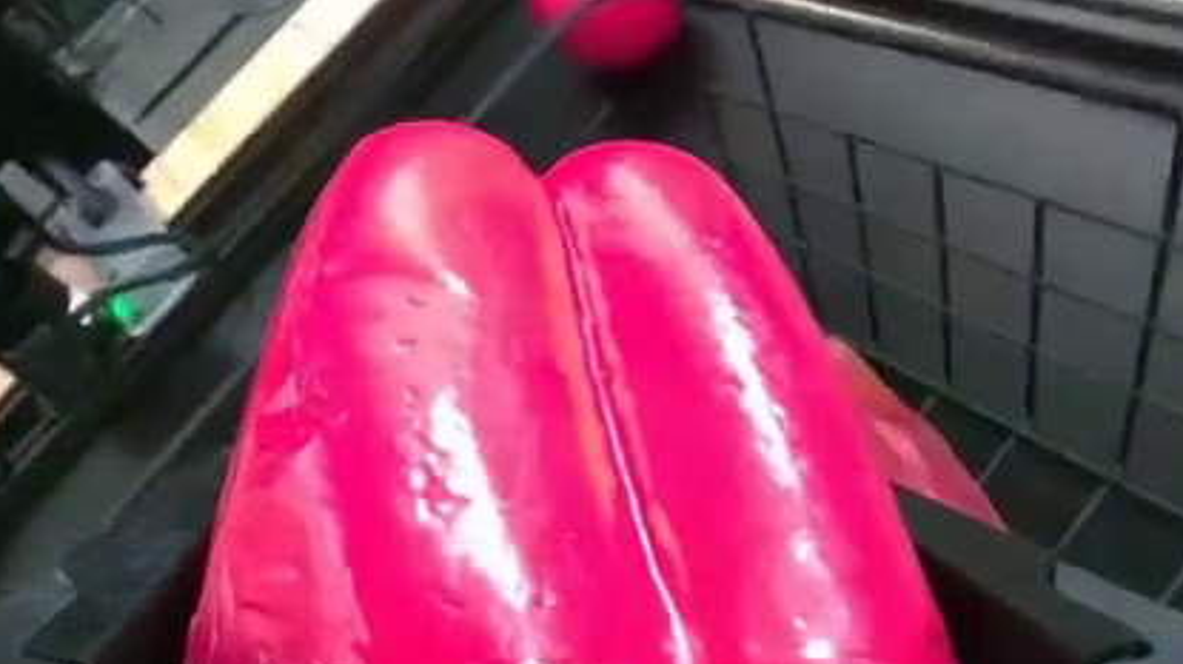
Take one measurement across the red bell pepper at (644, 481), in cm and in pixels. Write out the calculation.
Actual span ≈ 5.1 cm
Opposite edges: (229, 481), (882, 481)
Apparent span = 882 - 229 = 653 px
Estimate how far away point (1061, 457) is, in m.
0.264
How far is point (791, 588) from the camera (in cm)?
6.4
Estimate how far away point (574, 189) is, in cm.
9.1
